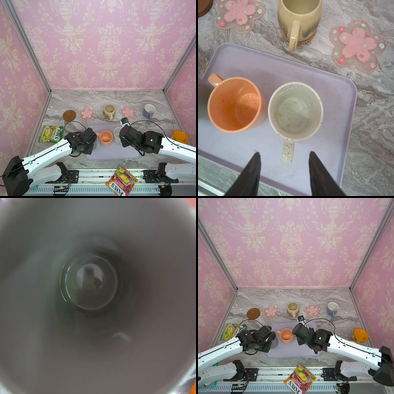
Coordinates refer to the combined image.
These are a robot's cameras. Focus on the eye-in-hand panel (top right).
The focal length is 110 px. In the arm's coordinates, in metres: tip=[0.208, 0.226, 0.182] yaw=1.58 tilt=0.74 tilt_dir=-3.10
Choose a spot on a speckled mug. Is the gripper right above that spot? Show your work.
Speckled mug: at (296, 110)
Going straight down, the gripper lands at: (285, 145)
Offset right in the image ≈ 0.024 m
Offset up in the image ≈ 0.064 m
Image right, in the arm's axes = (cos(yaw), sin(yaw)) = (cos(1.58), sin(1.58)) = (-0.009, 1.000)
Image up, in the arm's axes = (-sin(yaw), cos(yaw)) = (-1.000, -0.009)
Move = offset right · image right + offset up · image up = 0.024 · (-0.009, 1.000) + 0.064 · (-1.000, -0.009) = (-0.064, 0.023) m
New position = tip + move = (0.208, 0.226) + (-0.064, 0.023) = (0.144, 0.249) m
Distance to move = √((-0.064)² + 0.023²) = 0.068 m
Lined up (within 0.02 m)? 0.068 ≥ 0.02, so no
